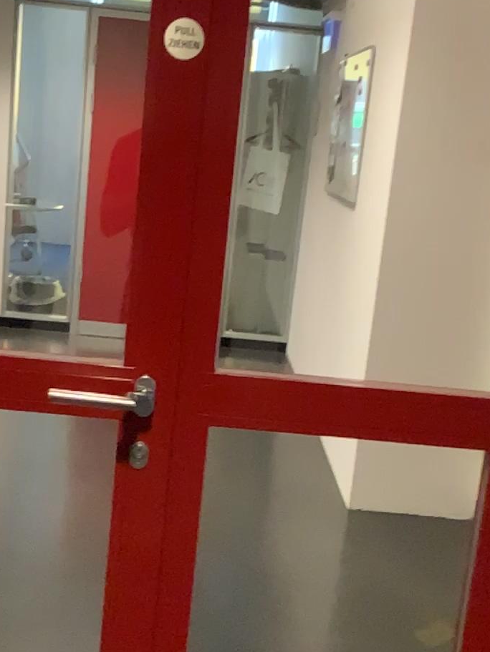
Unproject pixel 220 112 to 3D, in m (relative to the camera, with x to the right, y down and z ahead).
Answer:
(-0.04, -0.33, 1.80)

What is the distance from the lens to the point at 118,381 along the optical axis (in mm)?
1890

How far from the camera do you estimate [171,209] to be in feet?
5.96

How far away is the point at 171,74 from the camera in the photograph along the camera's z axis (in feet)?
5.86

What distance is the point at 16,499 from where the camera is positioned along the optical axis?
4333 millimetres

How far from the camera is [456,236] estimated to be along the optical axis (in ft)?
15.1

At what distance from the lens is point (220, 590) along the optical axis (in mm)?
3769

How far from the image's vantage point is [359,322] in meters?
4.66

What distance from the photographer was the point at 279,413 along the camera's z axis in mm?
1896

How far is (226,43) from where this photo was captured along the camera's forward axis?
1767mm
